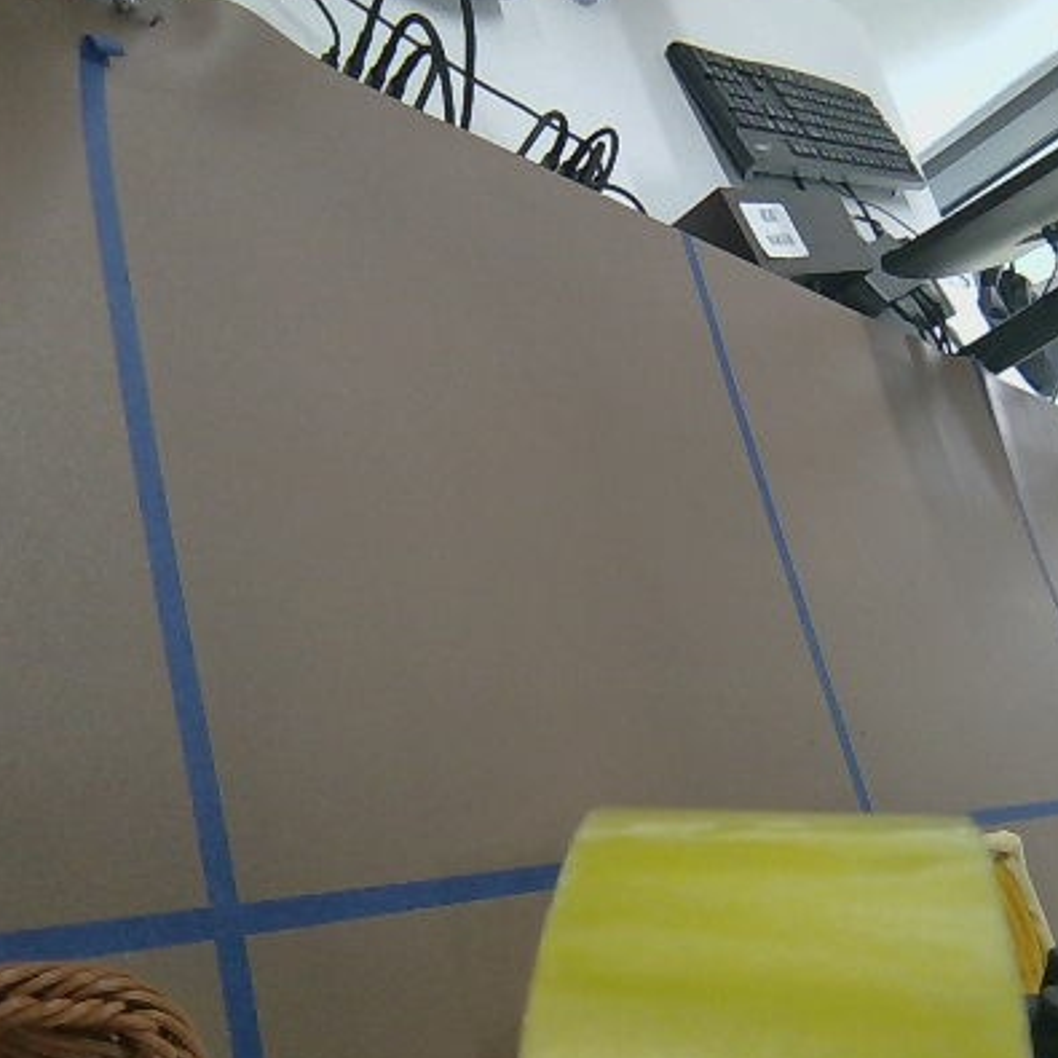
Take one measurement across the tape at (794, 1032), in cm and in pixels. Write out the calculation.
True size ≈ 6.2 cm
Opposite edges: (523, 1028), (1029, 1028)
Apparent size = 1029 − 523 = 506 px
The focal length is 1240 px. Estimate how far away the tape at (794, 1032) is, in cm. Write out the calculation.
Depth = focal length × true size / apparent size = 1240 × 6.2 / 506 = 15.2 cm
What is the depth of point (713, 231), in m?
0.97
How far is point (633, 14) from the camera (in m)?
1.13
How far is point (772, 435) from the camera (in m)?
0.79
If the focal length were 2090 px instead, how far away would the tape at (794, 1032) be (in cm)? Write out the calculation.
Depth = focal length × true size / apparent size = 2090 × 6.2 / 506 = 25.6 cm
